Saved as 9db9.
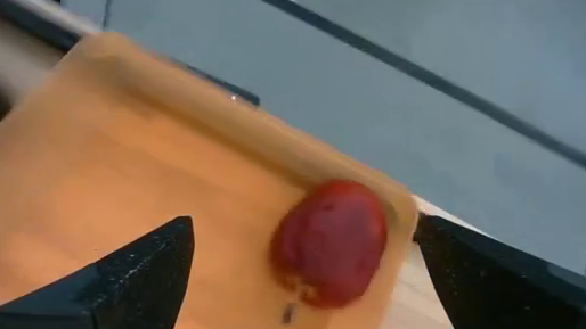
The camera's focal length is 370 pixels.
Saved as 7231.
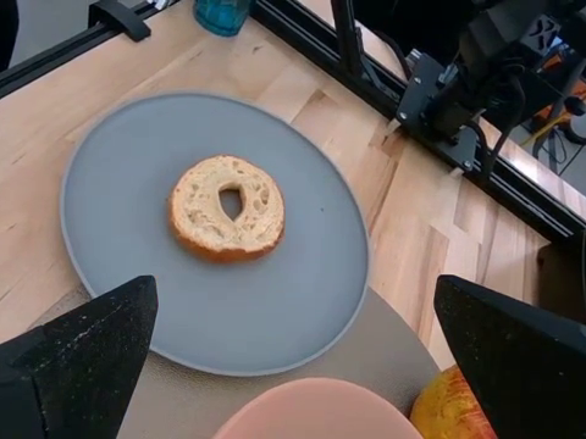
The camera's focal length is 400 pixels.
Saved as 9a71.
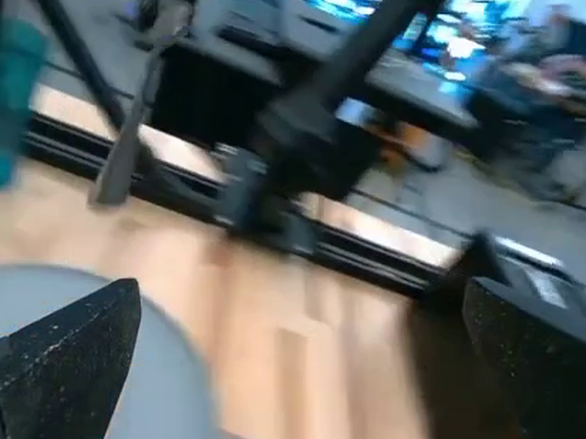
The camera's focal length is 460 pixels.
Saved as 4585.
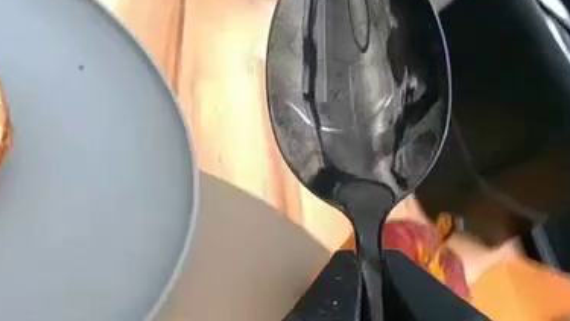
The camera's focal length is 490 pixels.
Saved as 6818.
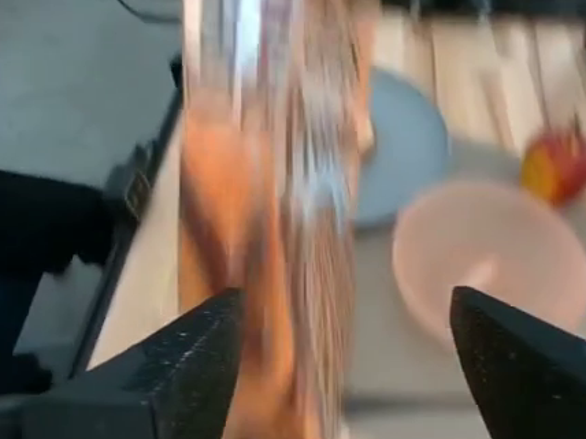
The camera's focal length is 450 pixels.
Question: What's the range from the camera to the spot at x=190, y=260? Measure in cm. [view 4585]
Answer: 26.2

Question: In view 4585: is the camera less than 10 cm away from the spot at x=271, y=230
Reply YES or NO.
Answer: NO.

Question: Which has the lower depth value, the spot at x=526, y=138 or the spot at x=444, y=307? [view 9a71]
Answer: spot at x=444, y=307

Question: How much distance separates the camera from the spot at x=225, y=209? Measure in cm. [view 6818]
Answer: 12.6

